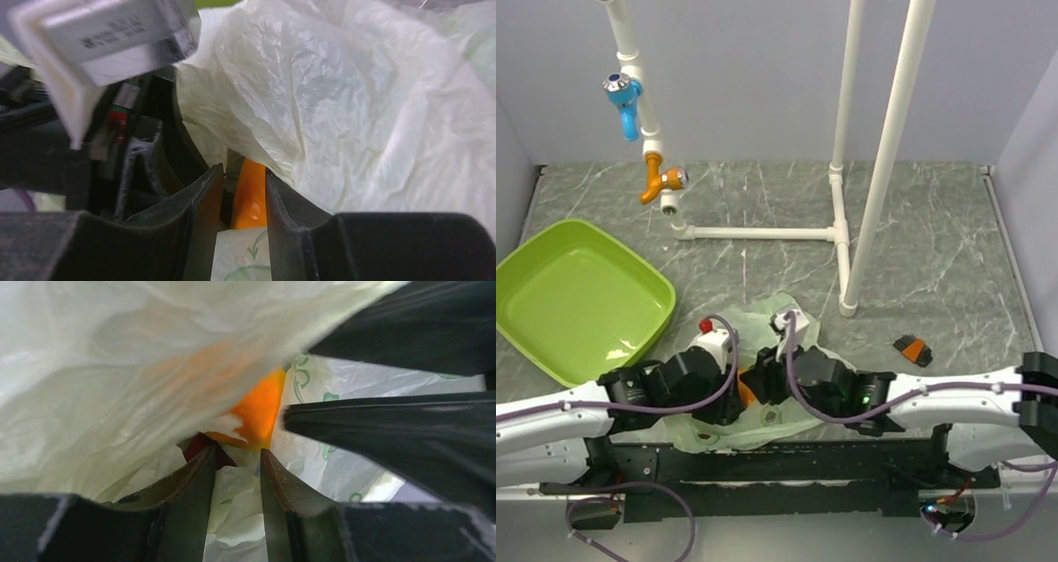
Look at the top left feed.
Need the closer of the bag at column 350, row 105 and the spot at pixel column 334, row 235 to the camera. The spot at pixel column 334, row 235.
What is the Euclidean distance between the bag at column 350, row 105 and the spot at pixel column 27, row 148? ~0.188 m.
Camera distance of the spot at pixel column 420, row 65? ~0.190 m.
Is the spot at pixel column 411, row 162 further away from the camera than the spot at pixel column 92, row 155? Write 1 for yes and 0 for no. 1
